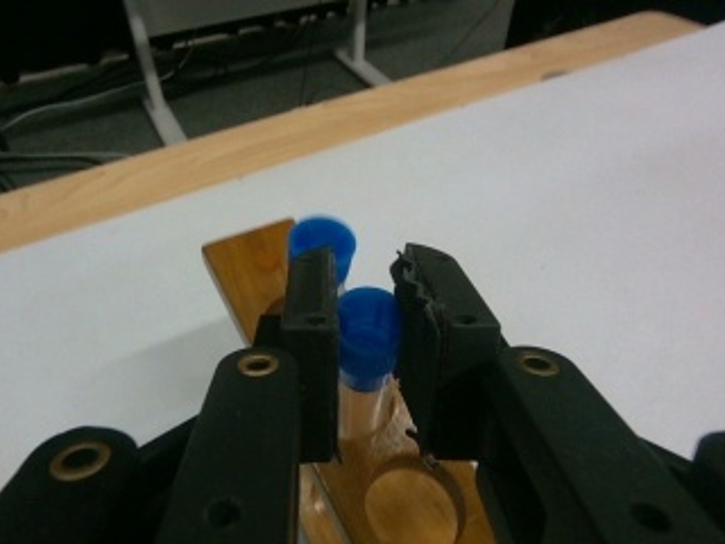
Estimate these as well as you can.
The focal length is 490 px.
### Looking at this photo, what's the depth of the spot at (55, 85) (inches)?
Depth: 66.6in.

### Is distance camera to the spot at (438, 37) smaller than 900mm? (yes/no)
No.

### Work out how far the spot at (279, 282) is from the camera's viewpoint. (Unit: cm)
Somewhere near 15.6cm.

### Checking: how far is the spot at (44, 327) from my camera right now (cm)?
I'd estimate 24.3cm.

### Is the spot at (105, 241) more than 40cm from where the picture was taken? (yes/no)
No.

